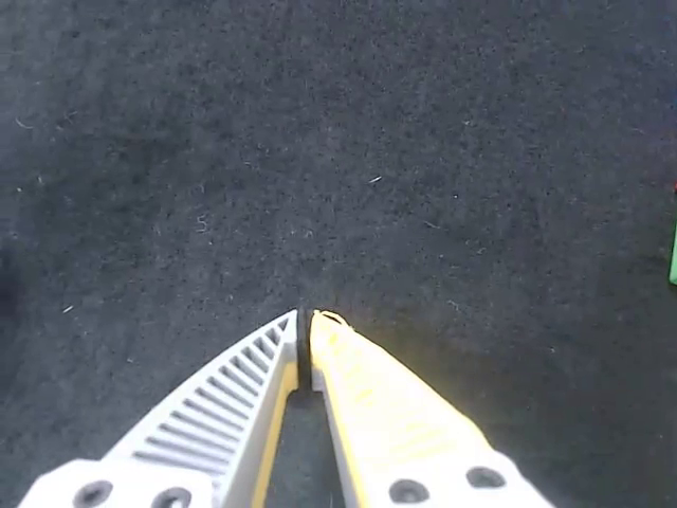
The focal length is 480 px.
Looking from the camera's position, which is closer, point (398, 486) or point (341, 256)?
point (398, 486)

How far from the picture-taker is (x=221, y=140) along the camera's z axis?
0.18 meters

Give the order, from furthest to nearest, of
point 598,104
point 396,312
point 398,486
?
point 598,104 → point 396,312 → point 398,486

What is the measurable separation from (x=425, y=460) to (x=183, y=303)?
0.11 meters

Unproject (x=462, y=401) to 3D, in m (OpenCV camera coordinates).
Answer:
(0.041, 0.047, 0.148)

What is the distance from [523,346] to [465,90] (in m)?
0.10

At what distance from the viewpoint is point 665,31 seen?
189mm

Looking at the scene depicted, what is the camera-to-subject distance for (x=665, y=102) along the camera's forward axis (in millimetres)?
178

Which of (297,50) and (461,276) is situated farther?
(297,50)

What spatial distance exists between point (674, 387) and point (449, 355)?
0.07 meters

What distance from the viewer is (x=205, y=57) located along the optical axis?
0.19 metres

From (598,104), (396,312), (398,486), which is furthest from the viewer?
(598,104)

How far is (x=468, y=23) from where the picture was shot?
0.630ft

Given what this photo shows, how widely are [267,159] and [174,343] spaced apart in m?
0.07

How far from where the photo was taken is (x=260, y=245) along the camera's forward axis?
0.17 m

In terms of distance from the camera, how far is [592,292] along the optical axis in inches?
6.19

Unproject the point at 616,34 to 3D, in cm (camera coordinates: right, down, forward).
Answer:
(11.3, -8.4, 18.9)

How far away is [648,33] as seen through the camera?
0.618 ft

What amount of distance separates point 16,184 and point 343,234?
121mm

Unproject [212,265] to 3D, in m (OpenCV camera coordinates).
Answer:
(-0.040, 0.006, 0.164)

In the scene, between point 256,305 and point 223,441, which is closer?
point 223,441

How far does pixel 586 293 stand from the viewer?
157 millimetres

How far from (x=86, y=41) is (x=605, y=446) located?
236mm
